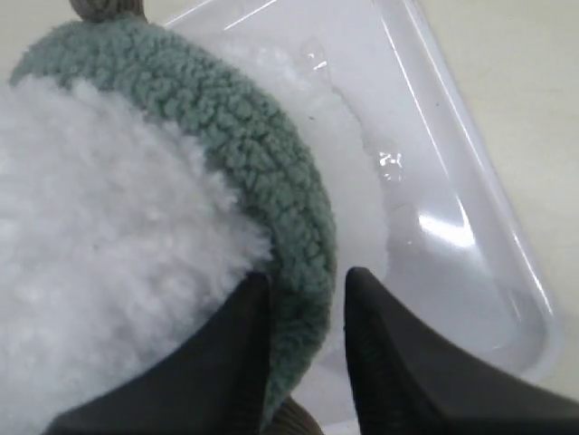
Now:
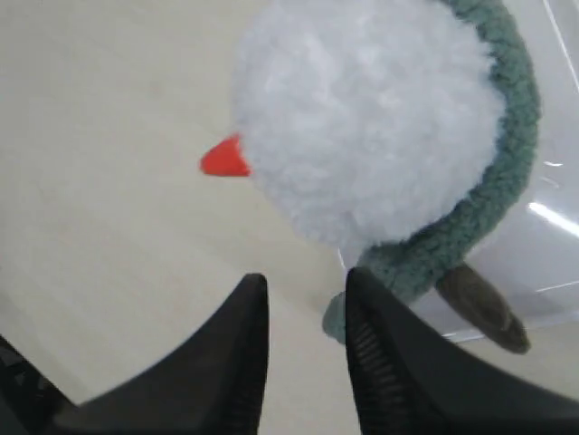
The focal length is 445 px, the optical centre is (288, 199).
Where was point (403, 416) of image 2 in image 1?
on the gripper
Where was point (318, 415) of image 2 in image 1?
out of view
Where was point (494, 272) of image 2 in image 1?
hidden
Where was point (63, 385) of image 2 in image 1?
out of view
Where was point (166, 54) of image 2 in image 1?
out of view
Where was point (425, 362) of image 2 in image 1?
on the gripper
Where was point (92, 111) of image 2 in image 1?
out of view
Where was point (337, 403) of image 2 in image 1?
out of view
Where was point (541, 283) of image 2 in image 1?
hidden
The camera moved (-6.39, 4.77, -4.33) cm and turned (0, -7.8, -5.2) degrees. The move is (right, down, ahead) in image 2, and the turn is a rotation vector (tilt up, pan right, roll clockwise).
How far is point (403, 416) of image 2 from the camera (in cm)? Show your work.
In image 1: it moves with the camera, so can't triangulate
Depth ≈ 6.3 cm
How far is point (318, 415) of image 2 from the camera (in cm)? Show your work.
In image 1: out of view, so can't triangulate
Depth ≈ 33.4 cm
